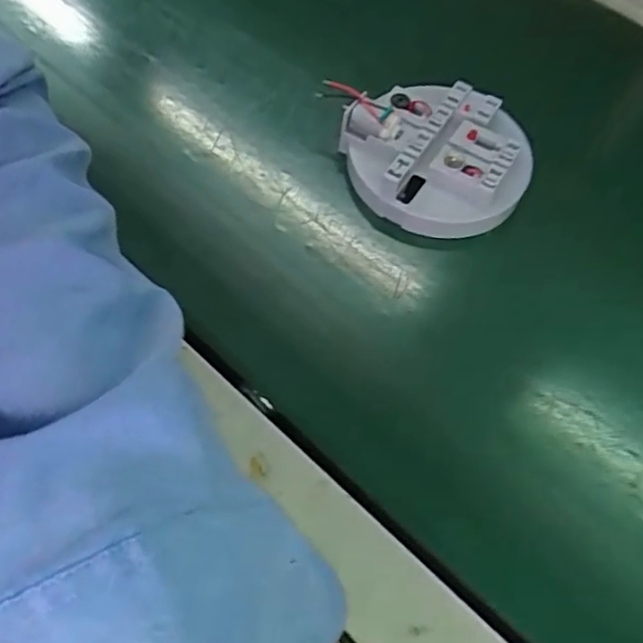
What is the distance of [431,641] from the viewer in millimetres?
228

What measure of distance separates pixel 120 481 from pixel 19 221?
105 millimetres

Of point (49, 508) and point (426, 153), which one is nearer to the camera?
point (49, 508)

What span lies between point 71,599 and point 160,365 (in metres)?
0.08

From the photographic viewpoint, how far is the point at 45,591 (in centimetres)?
17.1

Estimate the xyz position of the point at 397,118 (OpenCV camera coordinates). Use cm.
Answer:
(4.2, -11.3, 33.8)

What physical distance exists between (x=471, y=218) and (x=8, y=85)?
22.4 cm

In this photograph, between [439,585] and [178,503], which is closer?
[178,503]

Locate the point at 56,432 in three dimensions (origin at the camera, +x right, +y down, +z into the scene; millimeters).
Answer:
(-83, 35, 189)

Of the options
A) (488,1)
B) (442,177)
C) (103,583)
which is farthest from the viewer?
(488,1)

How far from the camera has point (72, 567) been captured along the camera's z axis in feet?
0.57

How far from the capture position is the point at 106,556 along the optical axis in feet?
0.57

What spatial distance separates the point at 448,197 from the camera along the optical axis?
329mm

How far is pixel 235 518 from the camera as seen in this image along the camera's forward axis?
0.21m

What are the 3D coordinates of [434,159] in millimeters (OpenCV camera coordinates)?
(63, -90, 336)

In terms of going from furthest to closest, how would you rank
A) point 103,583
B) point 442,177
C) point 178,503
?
point 442,177
point 178,503
point 103,583

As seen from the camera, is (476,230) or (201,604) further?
(476,230)

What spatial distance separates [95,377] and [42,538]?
0.173 ft

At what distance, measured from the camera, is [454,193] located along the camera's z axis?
32.8 centimetres

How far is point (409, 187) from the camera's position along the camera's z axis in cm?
33.8

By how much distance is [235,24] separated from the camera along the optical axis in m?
0.71

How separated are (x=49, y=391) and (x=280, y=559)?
0.318ft

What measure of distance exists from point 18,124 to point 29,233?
52mm
